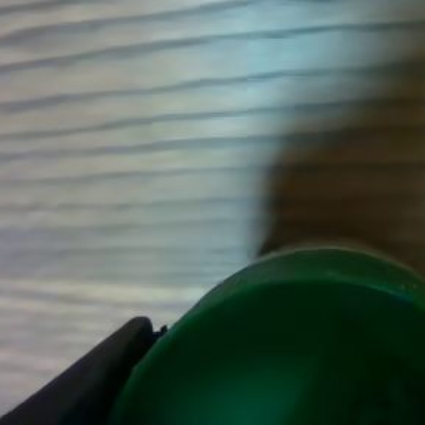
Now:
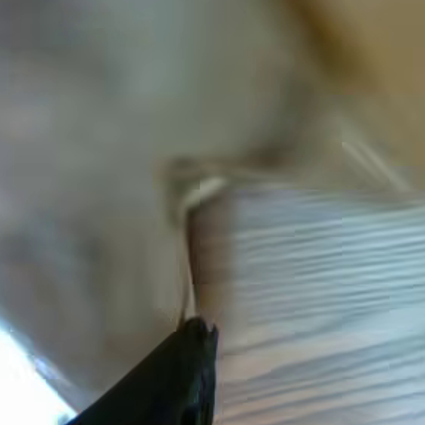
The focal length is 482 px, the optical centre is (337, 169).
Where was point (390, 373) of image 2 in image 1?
out of view
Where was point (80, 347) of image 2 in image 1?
out of view
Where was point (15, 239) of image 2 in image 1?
out of view
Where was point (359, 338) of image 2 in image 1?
out of view
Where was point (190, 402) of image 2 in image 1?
on the gripper
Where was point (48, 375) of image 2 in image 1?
out of view
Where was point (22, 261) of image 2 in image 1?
out of view
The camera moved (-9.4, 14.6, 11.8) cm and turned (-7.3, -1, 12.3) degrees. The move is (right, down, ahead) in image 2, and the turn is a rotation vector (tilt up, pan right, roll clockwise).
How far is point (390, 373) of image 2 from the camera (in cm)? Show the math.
In image 1: out of view, so can't triangulate
Depth by eye ≈ 14.7 cm
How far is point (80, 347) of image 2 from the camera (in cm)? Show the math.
In image 1: out of view, so can't triangulate
Depth by eye ≈ 14.2 cm
